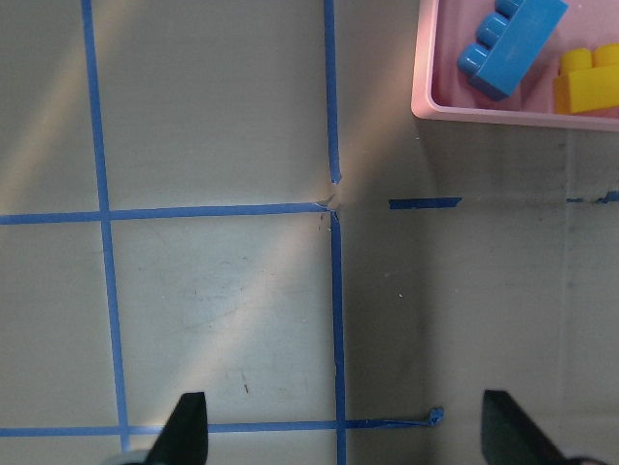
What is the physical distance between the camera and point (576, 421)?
1.606 feet

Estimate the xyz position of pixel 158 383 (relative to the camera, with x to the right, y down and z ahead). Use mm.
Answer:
(-165, 166, 495)

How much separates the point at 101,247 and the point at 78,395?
0.169m

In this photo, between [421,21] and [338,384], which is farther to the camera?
[338,384]

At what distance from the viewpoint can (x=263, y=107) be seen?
0.457 metres

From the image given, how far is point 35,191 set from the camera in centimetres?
47.3

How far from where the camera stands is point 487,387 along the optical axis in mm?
487

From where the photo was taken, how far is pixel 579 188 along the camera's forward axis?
1.509 feet

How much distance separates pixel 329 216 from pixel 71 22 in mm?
326

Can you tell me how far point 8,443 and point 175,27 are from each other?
0.492 meters

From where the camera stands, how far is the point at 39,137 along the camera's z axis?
466 mm

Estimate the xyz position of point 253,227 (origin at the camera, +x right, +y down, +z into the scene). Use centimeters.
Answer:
(-5.9, -0.6, 47.2)

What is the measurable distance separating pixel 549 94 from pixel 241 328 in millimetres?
398

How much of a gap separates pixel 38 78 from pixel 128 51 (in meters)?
0.098

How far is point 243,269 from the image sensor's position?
1.567 feet

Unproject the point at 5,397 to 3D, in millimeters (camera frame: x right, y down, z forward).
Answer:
(-339, 184, 501)

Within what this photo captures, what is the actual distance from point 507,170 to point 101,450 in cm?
53.7

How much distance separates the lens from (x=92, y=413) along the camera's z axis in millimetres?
501

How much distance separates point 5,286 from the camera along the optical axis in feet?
1.593

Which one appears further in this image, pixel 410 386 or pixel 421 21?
pixel 410 386
